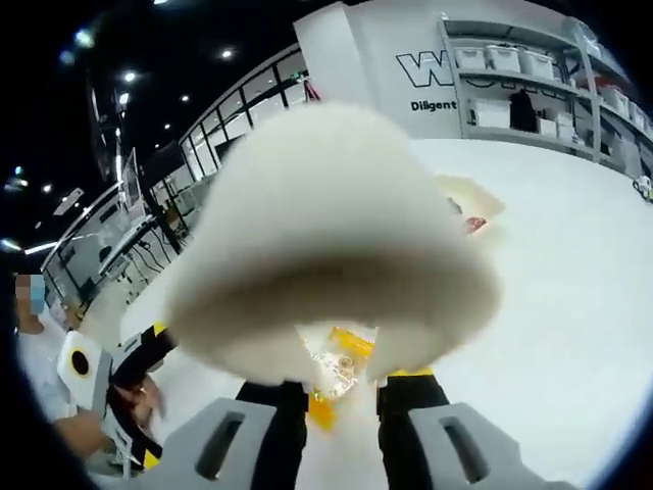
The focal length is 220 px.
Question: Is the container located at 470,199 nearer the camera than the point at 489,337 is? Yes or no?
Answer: No

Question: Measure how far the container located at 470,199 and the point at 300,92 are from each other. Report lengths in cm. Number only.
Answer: 346

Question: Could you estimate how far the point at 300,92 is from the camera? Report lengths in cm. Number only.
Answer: 261

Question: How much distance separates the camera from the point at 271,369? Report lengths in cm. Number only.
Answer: 7

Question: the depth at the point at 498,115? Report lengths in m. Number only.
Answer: 1.23

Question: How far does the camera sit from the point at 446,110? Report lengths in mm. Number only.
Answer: 1761

